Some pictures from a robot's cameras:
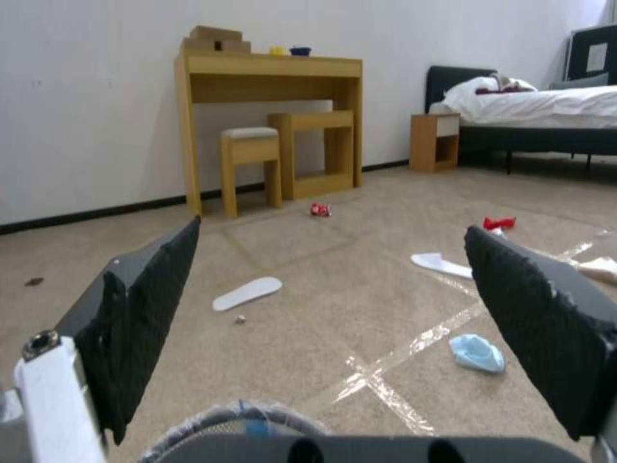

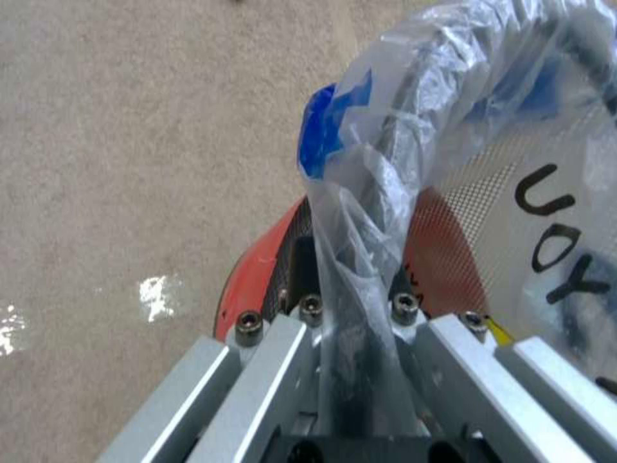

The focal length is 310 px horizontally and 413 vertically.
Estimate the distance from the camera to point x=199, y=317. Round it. 0.4 m.
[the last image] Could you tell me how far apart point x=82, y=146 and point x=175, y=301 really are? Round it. 0.2 m.
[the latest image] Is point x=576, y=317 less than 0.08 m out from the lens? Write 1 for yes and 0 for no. 0
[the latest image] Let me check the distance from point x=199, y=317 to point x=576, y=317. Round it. 0.4 m.
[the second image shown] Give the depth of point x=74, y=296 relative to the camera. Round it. 0.4 m.
